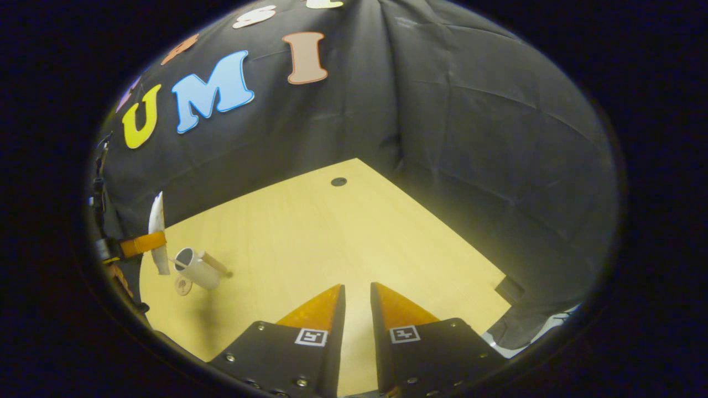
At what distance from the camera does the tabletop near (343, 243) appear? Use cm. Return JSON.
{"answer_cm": 40.3}
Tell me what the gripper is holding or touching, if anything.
Nothing; its fingers are open and empty
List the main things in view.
Table, gripper fingers, white cylindrical cup, letter cutouts, dark cloth
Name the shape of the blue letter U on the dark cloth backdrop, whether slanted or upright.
The U is yellow, not blue, and it's slanted
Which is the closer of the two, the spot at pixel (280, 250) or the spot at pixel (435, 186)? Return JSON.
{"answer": "spot at pixel (280, 250)"}
